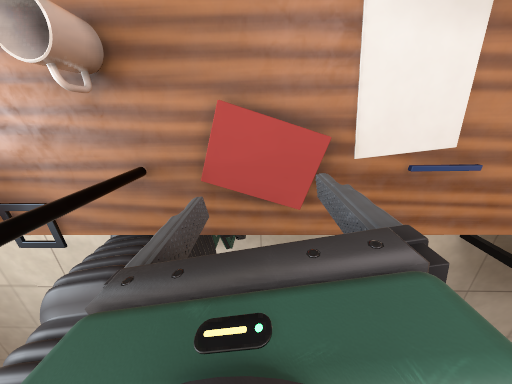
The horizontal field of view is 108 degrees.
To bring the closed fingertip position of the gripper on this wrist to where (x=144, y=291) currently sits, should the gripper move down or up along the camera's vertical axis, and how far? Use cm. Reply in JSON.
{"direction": "down", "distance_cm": 3.0}

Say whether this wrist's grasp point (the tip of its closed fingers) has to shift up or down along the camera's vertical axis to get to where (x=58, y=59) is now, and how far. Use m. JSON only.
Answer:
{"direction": "up", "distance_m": 0.202}

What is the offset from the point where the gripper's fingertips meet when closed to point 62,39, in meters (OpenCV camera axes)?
(-0.280, -0.223, 0.083)

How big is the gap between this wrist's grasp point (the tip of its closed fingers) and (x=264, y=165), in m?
0.197

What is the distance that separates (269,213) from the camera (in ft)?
1.482

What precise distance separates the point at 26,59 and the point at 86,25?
0.356 ft

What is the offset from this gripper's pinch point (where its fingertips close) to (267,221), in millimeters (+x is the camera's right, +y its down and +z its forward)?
(24, 67, 274)

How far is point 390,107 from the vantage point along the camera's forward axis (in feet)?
1.171

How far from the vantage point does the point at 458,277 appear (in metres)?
1.456

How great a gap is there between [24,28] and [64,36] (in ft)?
0.290

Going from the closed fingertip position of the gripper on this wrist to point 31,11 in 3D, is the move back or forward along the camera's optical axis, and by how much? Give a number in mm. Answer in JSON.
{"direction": "forward", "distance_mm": 101}

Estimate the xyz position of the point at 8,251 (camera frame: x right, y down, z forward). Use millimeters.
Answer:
(-1983, 477, 1508)

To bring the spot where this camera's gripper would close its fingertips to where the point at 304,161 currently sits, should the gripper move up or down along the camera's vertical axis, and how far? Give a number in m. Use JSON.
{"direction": "up", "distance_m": 0.064}

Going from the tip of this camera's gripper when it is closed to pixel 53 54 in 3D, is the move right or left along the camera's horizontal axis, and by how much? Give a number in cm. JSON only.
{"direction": "left", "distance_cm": 29.4}

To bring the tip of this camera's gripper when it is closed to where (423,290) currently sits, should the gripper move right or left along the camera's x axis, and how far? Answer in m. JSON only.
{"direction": "right", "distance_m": 0.037}

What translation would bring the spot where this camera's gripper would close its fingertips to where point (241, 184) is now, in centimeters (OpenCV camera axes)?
(-3.4, -2.0, 20.4)

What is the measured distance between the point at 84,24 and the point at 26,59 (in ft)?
0.347

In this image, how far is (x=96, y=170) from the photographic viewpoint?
0.426m

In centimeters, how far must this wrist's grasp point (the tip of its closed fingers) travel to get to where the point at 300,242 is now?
11.5

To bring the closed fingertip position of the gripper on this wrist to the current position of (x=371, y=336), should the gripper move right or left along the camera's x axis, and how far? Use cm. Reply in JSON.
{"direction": "right", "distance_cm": 2.0}
